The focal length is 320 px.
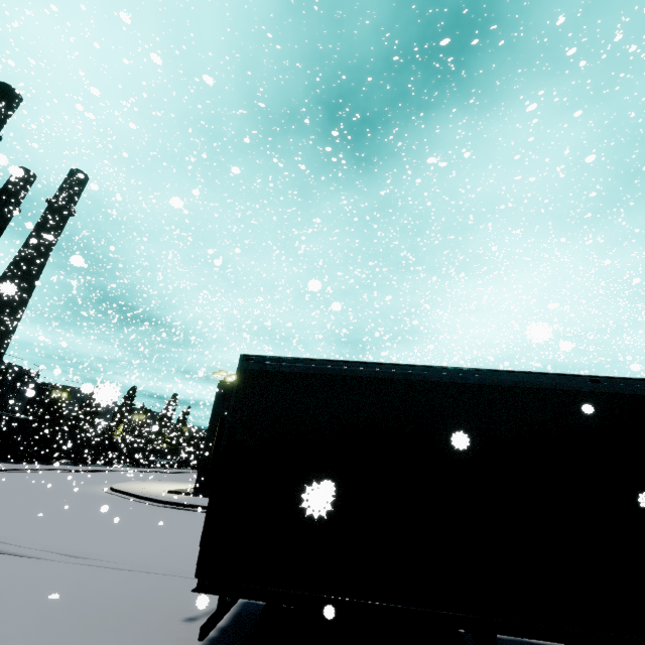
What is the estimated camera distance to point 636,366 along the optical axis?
710 cm

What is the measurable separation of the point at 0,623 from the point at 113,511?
41.5ft

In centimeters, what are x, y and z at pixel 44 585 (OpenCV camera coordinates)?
(-480, 454, 557)

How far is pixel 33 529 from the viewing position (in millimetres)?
10234

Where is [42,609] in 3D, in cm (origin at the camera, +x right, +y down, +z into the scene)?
(-412, 422, 475)

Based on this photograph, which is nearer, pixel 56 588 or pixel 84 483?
pixel 56 588

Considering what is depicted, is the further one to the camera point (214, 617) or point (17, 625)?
point (17, 625)

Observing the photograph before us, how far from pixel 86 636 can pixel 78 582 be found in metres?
2.26

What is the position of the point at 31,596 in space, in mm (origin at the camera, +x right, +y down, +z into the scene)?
(-4621, 4348, 5125)

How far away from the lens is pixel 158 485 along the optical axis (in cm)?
2739

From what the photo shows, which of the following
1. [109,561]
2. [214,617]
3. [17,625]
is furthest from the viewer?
[109,561]

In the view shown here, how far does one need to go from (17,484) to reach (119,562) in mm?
21921

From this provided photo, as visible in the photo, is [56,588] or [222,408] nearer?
[56,588]

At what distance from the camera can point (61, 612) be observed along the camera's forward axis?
4.72 metres

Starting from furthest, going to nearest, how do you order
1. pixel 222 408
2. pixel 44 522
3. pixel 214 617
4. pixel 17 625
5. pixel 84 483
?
pixel 84 483
pixel 222 408
pixel 44 522
pixel 17 625
pixel 214 617

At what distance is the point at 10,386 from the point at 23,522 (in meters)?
56.4

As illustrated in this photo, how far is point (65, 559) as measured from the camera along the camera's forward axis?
686 centimetres

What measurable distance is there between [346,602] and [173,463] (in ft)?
268

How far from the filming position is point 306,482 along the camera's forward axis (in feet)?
13.4

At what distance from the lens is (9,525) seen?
10438 mm

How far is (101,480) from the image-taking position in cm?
2952

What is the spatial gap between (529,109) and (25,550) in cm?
1322

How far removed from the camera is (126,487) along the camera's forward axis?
23.3 metres
